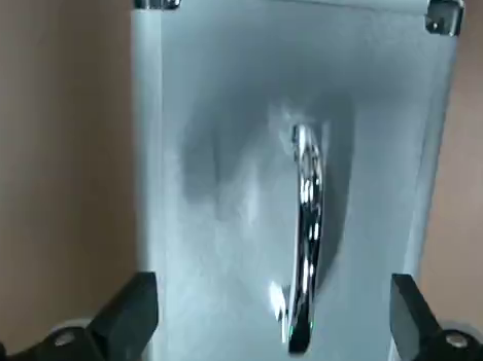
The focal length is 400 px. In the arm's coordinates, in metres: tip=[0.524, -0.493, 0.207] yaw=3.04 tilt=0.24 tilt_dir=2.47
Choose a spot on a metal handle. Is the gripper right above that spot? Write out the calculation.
Metal handle: at (299, 319)
Going straight down, the gripper lands at: (265, 234)
Error right in the image ≈ 0.014 m
Error up in the image ≈ -0.040 m
Image right, in the arm's axes = (cos(yaw), sin(yaw)) = (cos(3.04), sin(3.04)) = (-0.995, 0.101)
Image up, in the arm's axes = (-sin(yaw), cos(yaw)) = (-0.101, -0.995)
Move = error right × image right + error up × image up = 0.014 × (-0.995, 0.101) + (-0.040) × (-0.101, -0.995) = (-0.010, 0.041) m
New position = tip + move = (0.524, -0.493) + (-0.010, 0.041) = (0.514, -0.452) m
Distance to move = √((-0.010)² + 0.041²) = 0.042 m
Lined up (within 0.02 m)? 0.042 ≥ 0.02, so no
